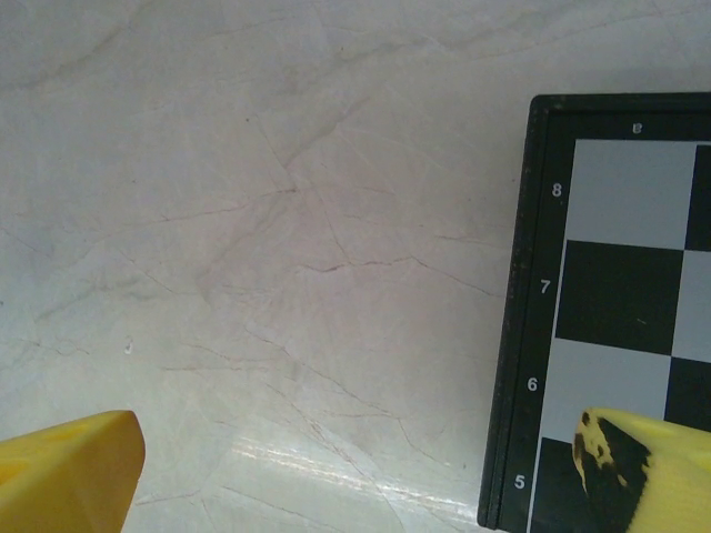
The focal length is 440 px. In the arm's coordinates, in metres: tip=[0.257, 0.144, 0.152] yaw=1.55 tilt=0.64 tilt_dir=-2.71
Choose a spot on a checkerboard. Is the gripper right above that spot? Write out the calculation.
Checkerboard: at (622, 279)
Where the gripper would land: (441, 363)
Error right in the picture ≈ 0.075 m
Error up in the picture ≈ 0.037 m
Picture right, in the arm's axes = (cos(yaw), sin(yaw)) = (cos(1.55), sin(1.55)) = (0.021, 1.000)
Picture up, in the arm's axes = (-sin(yaw), cos(yaw)) = (-1.000, 0.021)
Move = error right × picture right + error up × picture up = 0.075 × (0.021, 1.000) + 0.037 × (-1.000, 0.021) = (-0.035, 0.076) m
Goal = tip + move = (0.257, 0.144) + (-0.035, 0.076) = (0.222, 0.220) m
Distance to move = √((-0.035)² + 0.076²) = 0.084 m
Lined up (within 0.02 m)? 0.084 ≥ 0.02, so no
